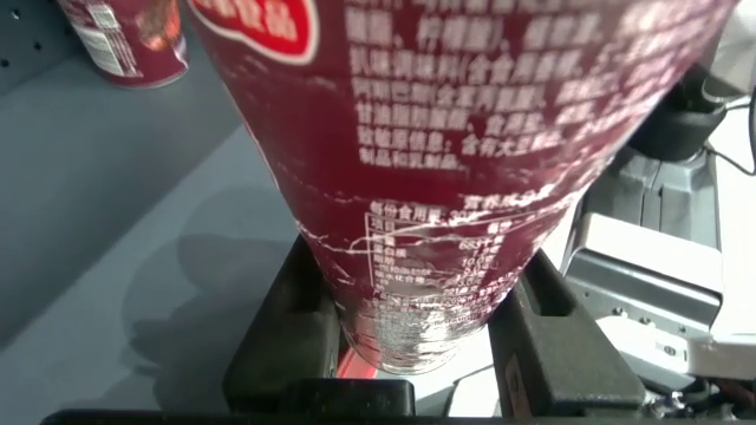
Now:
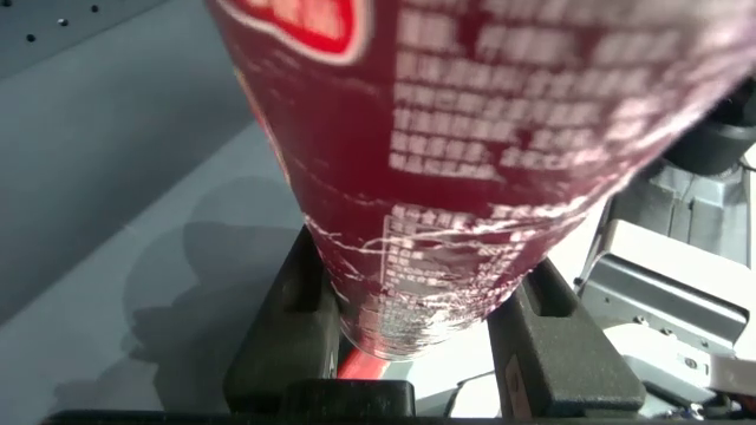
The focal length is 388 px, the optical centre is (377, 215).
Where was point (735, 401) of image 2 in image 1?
[714, 385]
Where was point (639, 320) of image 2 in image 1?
[618, 312]
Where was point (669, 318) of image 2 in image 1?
[647, 307]
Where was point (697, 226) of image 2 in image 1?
[667, 212]
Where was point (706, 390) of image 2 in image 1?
[686, 376]
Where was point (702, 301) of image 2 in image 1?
[677, 288]
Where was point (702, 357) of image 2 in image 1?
[680, 343]
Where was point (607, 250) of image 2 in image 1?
[583, 245]
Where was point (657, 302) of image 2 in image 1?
[635, 293]
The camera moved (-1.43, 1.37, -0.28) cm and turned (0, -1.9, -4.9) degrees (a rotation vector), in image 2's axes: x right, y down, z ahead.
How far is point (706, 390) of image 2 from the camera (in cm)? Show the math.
Same point in image 1: (686, 376)
Lens distortion: small
Without the rotation = (686, 376) rotated by (0, 1.9, 4.9) degrees = (692, 407)
Disparity in y = 407 - 390 = 17 px
Pixels from centre = 407 - 215 = 192 px
Depth = (focal length * move down - pixels from centre * move ahead) / disparity = (388 * 1.37 - 192 * (-0.28)) / 17 = (531.56 - (-53.76)) / 17 = 585.32 / 17 = 34.4 cm
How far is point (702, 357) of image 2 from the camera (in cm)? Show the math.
Same point in image 1: (680, 343)
Lens distortion: small
Without the rotation = (680, 343) rotated by (0, 1.9, 4.9) degrees = (689, 373)
Disparity in y = 373 - 357 = 16 px
Pixels from centre = 373 - 215 = 158 px
Depth = (focal length * move down - pixels from centre * move ahead) / disparity = (388 * 1.37 - 158 * (-0.28)) / 16 = (531.56 - (-44.24)) / 16 = 575.8 / 16 = 36.0 cm
